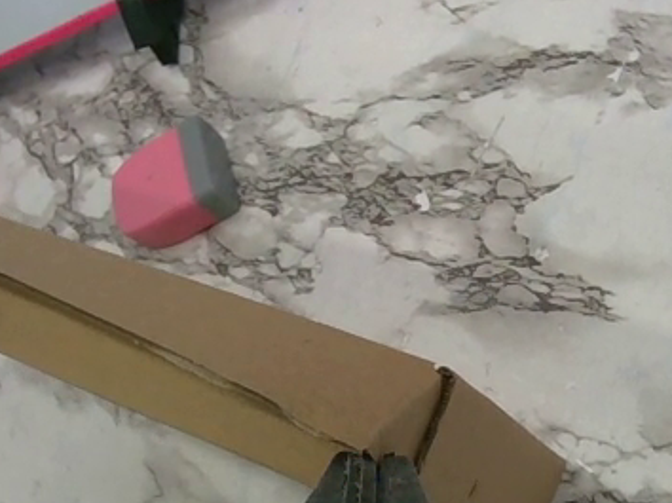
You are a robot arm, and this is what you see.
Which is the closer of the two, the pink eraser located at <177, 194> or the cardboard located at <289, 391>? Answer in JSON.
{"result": "cardboard"}

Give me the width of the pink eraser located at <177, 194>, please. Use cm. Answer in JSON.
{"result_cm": 5.6}

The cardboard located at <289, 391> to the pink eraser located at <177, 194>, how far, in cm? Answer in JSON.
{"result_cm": 21.6}

